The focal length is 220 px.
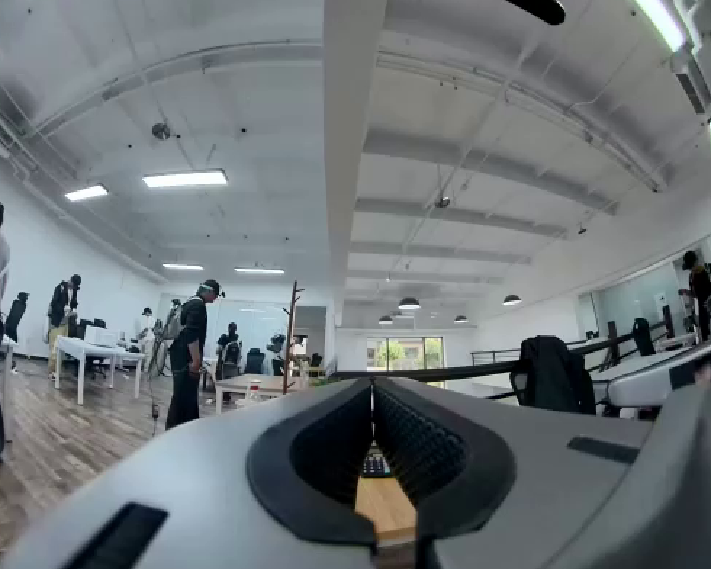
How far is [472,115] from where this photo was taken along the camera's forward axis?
199.6 centimetres

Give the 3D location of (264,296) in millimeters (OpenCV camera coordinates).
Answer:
(-2518, 354, 5895)

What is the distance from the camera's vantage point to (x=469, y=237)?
15.827 feet

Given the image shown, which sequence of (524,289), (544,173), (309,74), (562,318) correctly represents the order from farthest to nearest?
(524,289) → (562,318) → (544,173) → (309,74)

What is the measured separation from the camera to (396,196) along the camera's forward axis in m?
3.752

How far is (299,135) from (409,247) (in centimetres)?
375.8

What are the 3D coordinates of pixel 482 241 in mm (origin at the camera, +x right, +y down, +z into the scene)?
(3237, -1080, 4995)

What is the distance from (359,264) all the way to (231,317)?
386.1 centimetres

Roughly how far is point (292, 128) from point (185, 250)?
5.421m

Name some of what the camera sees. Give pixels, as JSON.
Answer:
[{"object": "calculator", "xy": [373, 462]}]

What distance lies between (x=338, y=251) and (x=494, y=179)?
9.632 ft

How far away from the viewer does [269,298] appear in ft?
19.314

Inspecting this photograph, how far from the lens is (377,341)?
20.943 feet

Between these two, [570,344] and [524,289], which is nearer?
[570,344]

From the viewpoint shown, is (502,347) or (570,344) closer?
(570,344)

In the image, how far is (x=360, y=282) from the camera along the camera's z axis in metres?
6.798

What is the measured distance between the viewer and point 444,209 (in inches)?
158.23

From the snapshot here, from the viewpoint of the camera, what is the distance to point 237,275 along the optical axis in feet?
19.579
